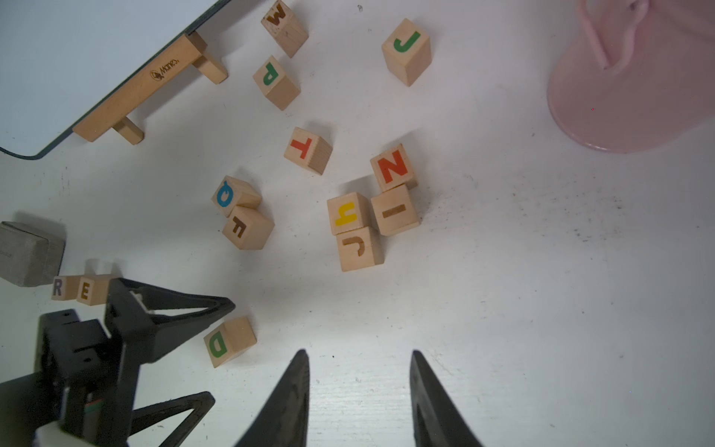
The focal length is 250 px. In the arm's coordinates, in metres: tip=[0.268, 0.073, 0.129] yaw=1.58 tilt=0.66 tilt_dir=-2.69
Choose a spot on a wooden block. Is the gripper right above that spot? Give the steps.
Wooden block: at (406, 47)
Spot straight below the gripper: (407, 305)
Gap right in the picture ≈ 0.006 m
Gap up in the picture ≈ 0.199 m
Picture right, in the arm's axes = (cos(yaw), sin(yaw)) = (cos(1.58), sin(1.58)) = (-0.009, 1.000)
Picture up, in the arm's axes = (-sin(yaw), cos(yaw)) = (-1.000, -0.009)
Move = gap right × picture right + gap up × picture up = 0.006 × (-0.009, 1.000) + 0.199 × (-1.000, -0.009) = (-0.199, 0.004) m
New position = tip + move = (0.268, 0.073) + (-0.199, 0.004) = (0.069, 0.077) m
Distance to move = √((-0.199)² + 0.004²) = 0.199 m
Lined up (within 0.02 m)? 0.199 ≥ 0.02, so no
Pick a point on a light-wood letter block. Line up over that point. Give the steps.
Light-wood letter block: at (279, 89)
Spot straight below the gripper: (407, 305)
Gap right in the picture ≈ -0.122 m
Gap up in the picture ≈ 0.194 m
Picture right, in the arm's axes = (cos(yaw), sin(yaw)) = (cos(1.58), sin(1.58)) = (-0.009, 1.000)
Picture up, in the arm's axes = (-sin(yaw), cos(yaw)) = (-1.000, -0.009)
Move = gap right × picture right + gap up × picture up = -0.122 × (-0.009, 1.000) + 0.194 × (-1.000, -0.009) = (-0.193, -0.124) m
New position = tip + move = (0.268, 0.073) + (-0.193, -0.124) = (0.075, -0.051) m
Distance to move = √((-0.193)² + (-0.124)²) = 0.229 m
Lined up already (within 0.02 m)? 0.229 ≥ 0.02, so no
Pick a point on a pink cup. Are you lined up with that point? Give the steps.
Pink cup: at (631, 84)
Spot straight below the gripper: (407, 305)
Gap right in the picture ≈ 0.156 m
Gap up in the picture ≈ 0.150 m
Picture right, in the arm's axes = (cos(yaw), sin(yaw)) = (cos(1.58), sin(1.58)) = (-0.009, 1.000)
Picture up, in the arm's axes = (-sin(yaw), cos(yaw)) = (-1.000, -0.009)
Move = gap right × picture right + gap up × picture up = 0.156 × (-0.009, 1.000) + 0.150 × (-1.000, -0.009) = (-0.151, 0.155) m
New position = tip + move = (0.268, 0.073) + (-0.151, 0.155) = (0.117, 0.228) m
Distance to move = √((-0.151)² + 0.155²) = 0.216 m
Lined up (within 0.02 m)? 0.216 ≥ 0.02, so no
